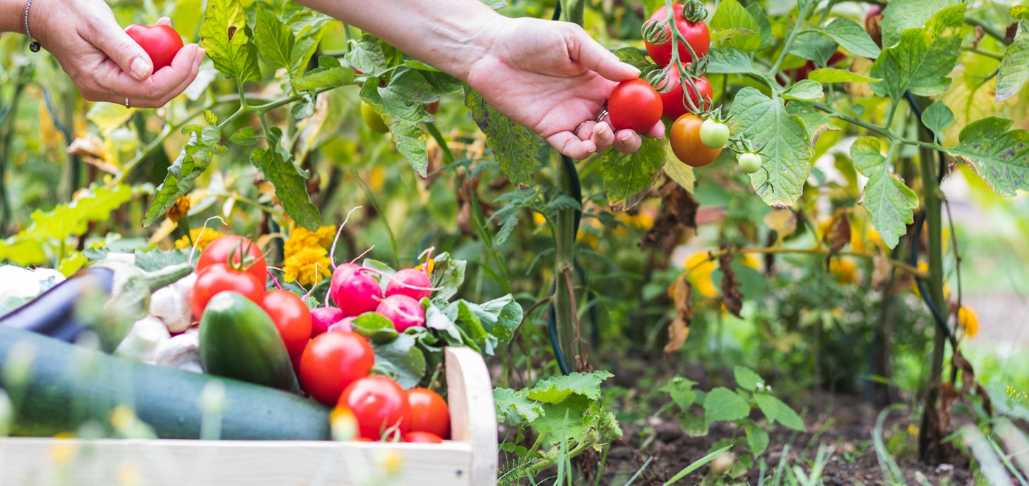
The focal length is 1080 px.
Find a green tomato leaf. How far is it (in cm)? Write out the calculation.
Pixel: (774, 146)
Opposite edges: (752, 87), (794, 201)
Apparent size = √((794 − 752)² + (201 − 87)²) = 121 px
Physical size ≈ 10.6 cm
Depth = focal length × physical size ÷ apparent size = 1080 × 10.6 ÷ 121 = 94.6 cm
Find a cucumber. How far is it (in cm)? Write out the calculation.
Pixel: (244, 343)
Opposite edges: (205, 307), (299, 392)
Apparent size = √((299 − 205)² + (392 − 307)²) = 127 px
Physical size ≈ 8.9 cm
Depth = focal length × physical size ÷ apparent size = 1080 × 8.9 ÷ 127 = 75.7 cm
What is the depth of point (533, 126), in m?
1.016
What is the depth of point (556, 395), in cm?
94.1
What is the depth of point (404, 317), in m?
0.854
